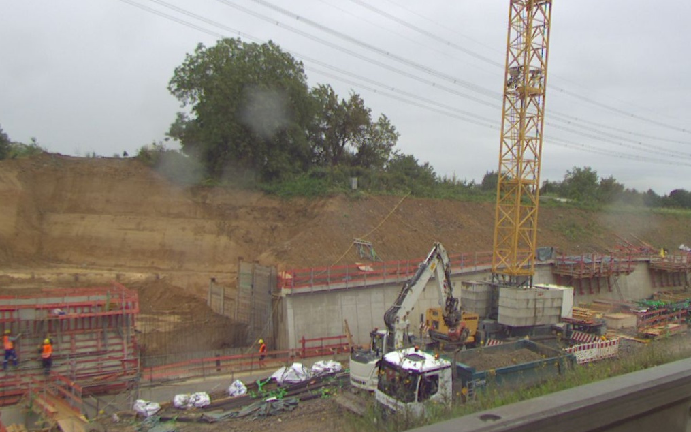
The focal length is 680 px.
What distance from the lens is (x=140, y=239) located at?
56.9 meters

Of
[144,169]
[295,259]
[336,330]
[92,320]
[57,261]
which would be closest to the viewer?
[92,320]

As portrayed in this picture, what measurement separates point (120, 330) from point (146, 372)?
141 inches

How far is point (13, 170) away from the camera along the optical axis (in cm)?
5774

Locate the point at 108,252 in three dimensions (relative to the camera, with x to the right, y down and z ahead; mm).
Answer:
(-19774, 2955, 55912)

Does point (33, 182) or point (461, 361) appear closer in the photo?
point (461, 361)

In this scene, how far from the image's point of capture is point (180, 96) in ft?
231

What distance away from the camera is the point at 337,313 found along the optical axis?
4394cm

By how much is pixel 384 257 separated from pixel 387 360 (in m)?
28.0

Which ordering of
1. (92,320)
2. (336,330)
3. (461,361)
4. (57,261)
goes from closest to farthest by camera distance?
(461,361) < (92,320) < (336,330) < (57,261)

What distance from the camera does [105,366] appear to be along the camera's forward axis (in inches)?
1337

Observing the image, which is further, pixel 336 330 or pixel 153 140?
pixel 153 140

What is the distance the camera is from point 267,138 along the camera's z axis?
7148 centimetres

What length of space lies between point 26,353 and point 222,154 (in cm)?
3740

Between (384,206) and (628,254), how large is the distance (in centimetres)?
2777

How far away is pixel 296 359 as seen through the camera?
1602 inches

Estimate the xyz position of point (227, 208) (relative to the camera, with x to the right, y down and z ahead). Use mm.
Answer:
(-10727, -651, 60970)

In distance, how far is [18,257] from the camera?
51.8 m

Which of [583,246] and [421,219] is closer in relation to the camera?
[421,219]

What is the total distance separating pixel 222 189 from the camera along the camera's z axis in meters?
62.6

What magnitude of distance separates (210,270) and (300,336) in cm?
1592

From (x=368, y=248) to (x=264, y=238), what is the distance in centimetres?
1032

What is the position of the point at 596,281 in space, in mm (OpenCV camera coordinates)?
(24147, 6118, 65666)
